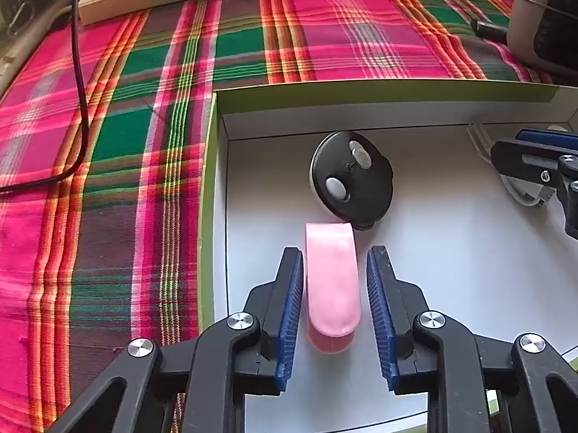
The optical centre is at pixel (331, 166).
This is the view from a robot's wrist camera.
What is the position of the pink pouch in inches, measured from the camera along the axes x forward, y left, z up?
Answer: 4.3, 0.0, -1.4
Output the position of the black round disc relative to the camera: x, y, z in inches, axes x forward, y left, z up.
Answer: 5.4, -0.3, -0.1
